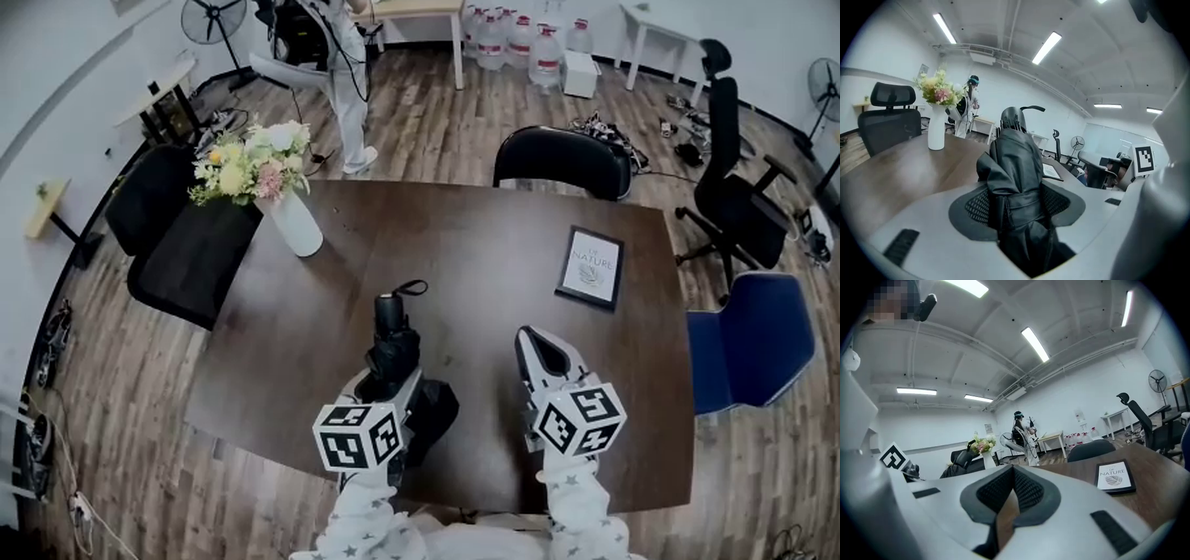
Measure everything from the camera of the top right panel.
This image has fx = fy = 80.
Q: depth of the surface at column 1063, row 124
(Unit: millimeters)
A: Maybe 3786 mm.
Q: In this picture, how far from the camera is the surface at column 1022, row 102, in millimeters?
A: The depth is 3119 mm.
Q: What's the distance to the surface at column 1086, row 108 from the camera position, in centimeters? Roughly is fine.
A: Roughly 360 cm.
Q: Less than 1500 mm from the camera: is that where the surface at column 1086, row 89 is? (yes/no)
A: No.
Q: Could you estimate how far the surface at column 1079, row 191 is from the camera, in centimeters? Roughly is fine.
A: Maybe 38 cm.
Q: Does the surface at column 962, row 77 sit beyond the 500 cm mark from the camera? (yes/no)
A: No.
